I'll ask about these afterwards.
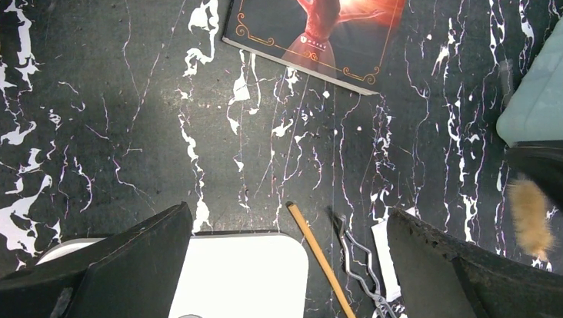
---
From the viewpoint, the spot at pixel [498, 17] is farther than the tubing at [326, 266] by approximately 5.5 cm.
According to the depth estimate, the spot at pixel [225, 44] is 26.9 cm from the camera.
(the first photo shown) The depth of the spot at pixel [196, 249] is 26.6 cm.
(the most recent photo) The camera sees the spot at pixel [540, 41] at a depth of 40.8 cm.
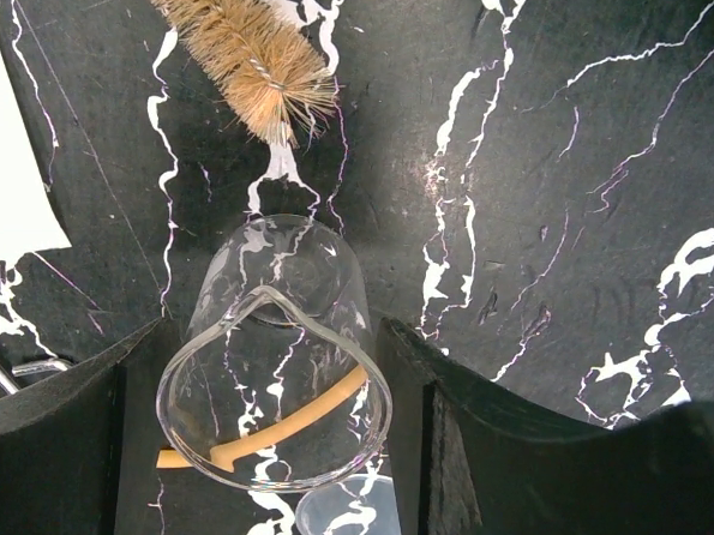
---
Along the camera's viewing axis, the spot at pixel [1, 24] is 13.8 cm out.
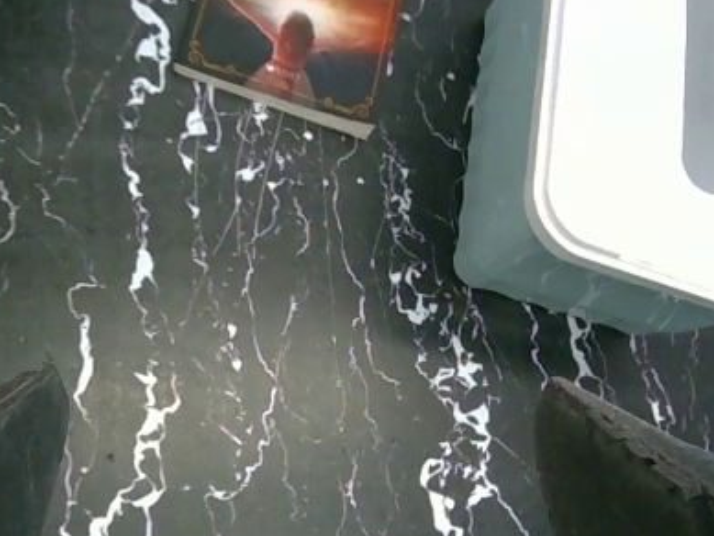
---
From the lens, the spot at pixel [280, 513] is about 48.2 cm away.
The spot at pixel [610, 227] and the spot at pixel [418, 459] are 19.8 cm apart.
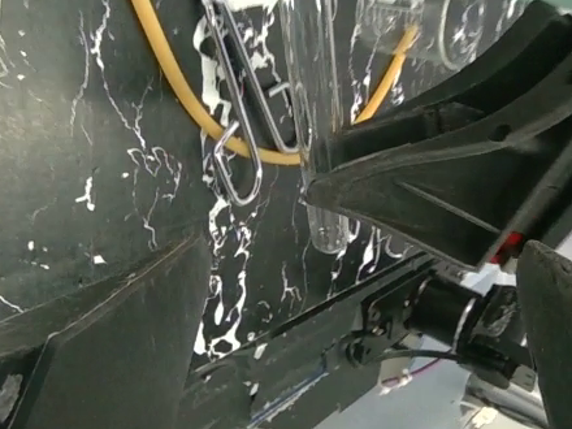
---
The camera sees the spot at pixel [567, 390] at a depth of 10.3 cm.
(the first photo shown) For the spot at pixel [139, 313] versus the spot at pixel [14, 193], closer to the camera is the spot at pixel [139, 313].
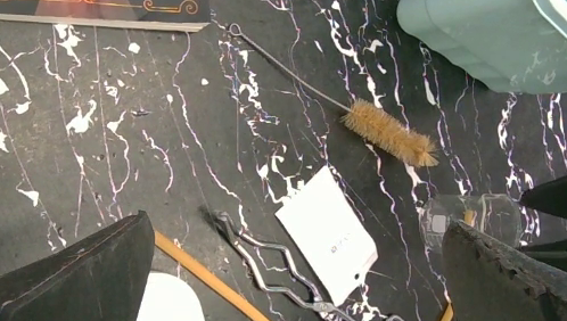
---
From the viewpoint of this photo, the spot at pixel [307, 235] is 36.6 cm away.
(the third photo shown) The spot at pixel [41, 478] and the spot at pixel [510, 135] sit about 44.4 cm from each other.
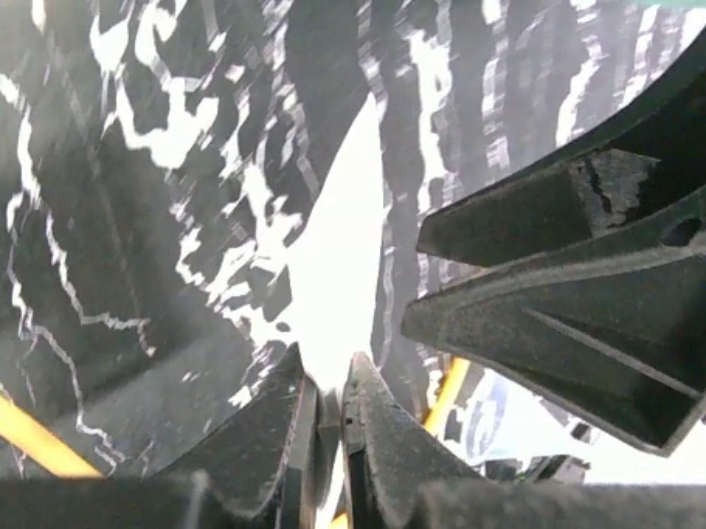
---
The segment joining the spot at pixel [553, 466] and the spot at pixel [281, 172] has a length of 39.2 cm.
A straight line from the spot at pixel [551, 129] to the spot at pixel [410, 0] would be 16.4 cm long.
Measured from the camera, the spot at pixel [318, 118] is 22.9 cm away.
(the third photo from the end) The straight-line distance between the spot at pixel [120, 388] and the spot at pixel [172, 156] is 20.6 cm.
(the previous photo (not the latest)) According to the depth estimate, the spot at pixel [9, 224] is 25.9 cm from the camera.
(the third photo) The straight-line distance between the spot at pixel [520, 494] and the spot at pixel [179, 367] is 25.0 cm.
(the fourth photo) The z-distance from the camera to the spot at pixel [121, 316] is 10.3 cm.
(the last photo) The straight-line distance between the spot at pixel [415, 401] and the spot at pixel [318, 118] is 15.9 cm.
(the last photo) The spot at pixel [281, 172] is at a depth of 21.9 cm.
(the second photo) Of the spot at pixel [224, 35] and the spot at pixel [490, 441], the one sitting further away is the spot at pixel [224, 35].
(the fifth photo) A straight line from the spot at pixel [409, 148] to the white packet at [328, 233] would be 9.1 cm long.
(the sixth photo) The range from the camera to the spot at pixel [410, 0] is 25.6 cm.
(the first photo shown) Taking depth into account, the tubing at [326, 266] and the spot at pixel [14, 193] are 25.8 cm apart.
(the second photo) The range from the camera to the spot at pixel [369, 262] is 18.6 cm.
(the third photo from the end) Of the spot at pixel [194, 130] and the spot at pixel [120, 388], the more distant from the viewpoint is the spot at pixel [194, 130].
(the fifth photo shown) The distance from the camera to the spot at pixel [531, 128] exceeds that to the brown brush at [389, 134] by 16.2 cm.
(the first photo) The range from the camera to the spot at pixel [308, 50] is 28.3 cm.
